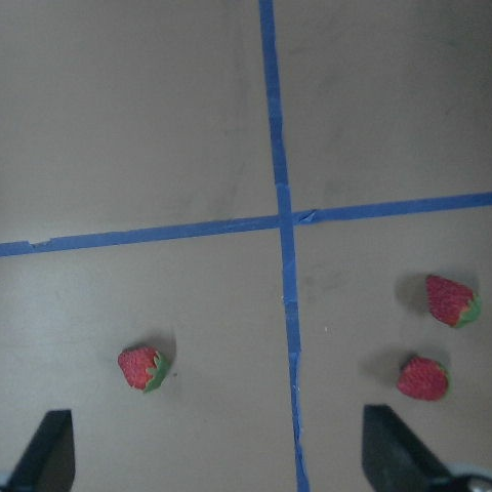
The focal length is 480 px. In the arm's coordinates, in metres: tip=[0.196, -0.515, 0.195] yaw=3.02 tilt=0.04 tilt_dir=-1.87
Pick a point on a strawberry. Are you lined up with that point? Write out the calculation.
Strawberry: pixel (454, 302)
Spot straight below the gripper: (196, 308)
Offset right in the image ≈ 0.179 m
Offset up in the image ≈ 0.006 m
Image right, in the arm's axes = (cos(yaw), sin(yaw)) = (cos(3.02), sin(3.02)) = (-0.993, 0.121)
Image up, in the arm's axes = (-sin(yaw), cos(yaw)) = (-0.121, -0.993)
Move = offset right * image right + offset up * image up = 0.179 * (-0.993, 0.121) + 0.006 * (-0.121, -0.993) = (-0.178, 0.016) m
Goal = tip + move = (0.196, -0.515) + (-0.178, 0.016) = (0.018, -0.499) m
Length of the move = sqrt((-0.178)^2 + 0.016^2) = 0.179 m
Lined up (within 0.02 m)? 0.179 >= 0.02, so no
